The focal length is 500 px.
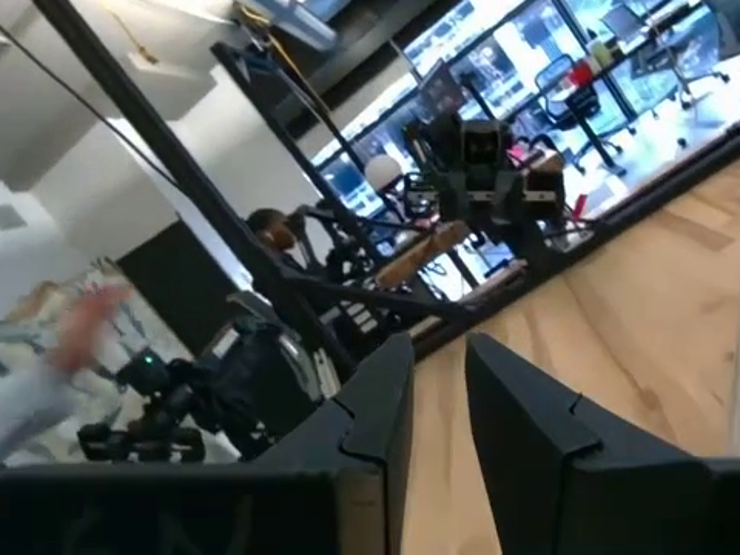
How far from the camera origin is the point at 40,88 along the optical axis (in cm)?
306.1

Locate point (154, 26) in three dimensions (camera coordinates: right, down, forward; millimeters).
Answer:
(-1288, -1507, 3075)

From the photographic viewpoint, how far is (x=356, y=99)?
421.4cm

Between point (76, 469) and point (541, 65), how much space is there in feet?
14.852

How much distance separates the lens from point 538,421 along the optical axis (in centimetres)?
6.7

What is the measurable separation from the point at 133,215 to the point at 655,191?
3.592 meters

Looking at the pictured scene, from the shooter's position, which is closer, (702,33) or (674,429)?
(674,429)

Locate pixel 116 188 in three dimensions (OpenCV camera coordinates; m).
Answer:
(-1.766, -0.620, 3.599)

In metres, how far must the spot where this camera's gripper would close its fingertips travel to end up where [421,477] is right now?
0.437

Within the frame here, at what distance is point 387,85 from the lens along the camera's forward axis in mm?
4185

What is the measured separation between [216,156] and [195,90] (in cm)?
57.1

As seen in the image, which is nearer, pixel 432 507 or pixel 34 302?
pixel 432 507

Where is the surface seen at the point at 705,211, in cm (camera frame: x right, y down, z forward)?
(40.3, -7.9, 57.4)

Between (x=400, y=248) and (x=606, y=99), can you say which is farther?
(x=606, y=99)

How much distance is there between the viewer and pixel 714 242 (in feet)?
1.657

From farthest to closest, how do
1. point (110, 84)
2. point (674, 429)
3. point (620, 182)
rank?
point (620, 182), point (110, 84), point (674, 429)

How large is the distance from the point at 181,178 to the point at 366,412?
732 mm

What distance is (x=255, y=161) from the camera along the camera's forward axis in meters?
3.583

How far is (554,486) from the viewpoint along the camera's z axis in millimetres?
63

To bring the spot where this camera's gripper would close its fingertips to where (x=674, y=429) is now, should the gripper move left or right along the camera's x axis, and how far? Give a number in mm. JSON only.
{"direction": "right", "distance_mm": 196}

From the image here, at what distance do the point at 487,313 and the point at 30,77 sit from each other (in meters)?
3.265

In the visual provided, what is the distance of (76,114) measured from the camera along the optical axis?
11.245 feet

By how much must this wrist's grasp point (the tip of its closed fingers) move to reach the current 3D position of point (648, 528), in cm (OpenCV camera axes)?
(0.8, 0.4, -6.4)

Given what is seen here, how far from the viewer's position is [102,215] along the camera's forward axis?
3630 mm

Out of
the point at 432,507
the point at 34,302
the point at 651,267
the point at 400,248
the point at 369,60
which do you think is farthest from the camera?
the point at 369,60

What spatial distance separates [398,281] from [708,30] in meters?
3.521

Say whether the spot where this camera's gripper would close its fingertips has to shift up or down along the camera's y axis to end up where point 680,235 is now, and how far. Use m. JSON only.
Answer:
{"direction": "up", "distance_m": 0.069}
